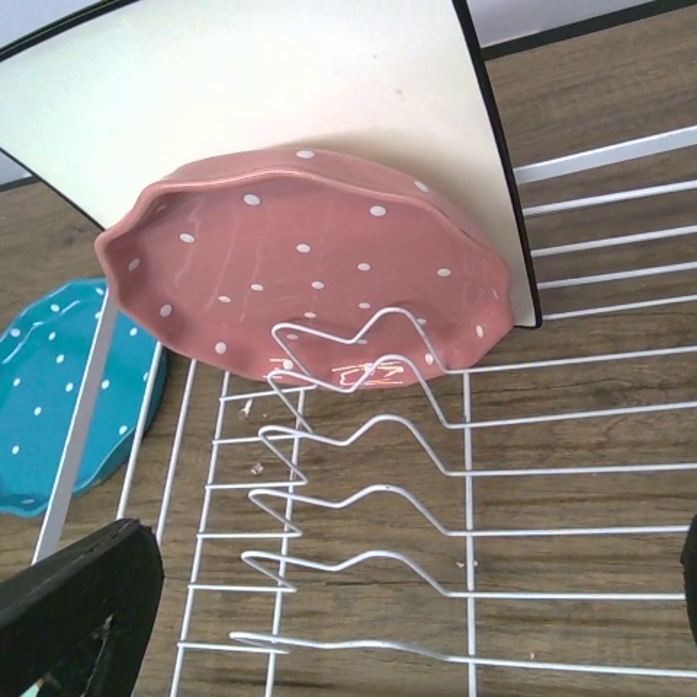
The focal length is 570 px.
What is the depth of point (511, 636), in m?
0.29
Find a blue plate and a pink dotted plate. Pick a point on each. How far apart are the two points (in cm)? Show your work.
Blue plate: at (18, 402), depth ≈ 46.4 cm
Pink dotted plate: at (247, 243), depth ≈ 25.5 cm
Gap in the image plane ≈ 26.8 cm
Depth gap = 46.4 - 25.5 = 20.9 cm
Straight-line distance = √(gap in the image plane² + depth gap²) = √(26.8² + 20.9²) = 34.0 cm
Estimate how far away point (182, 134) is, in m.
0.24
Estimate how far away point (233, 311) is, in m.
0.31
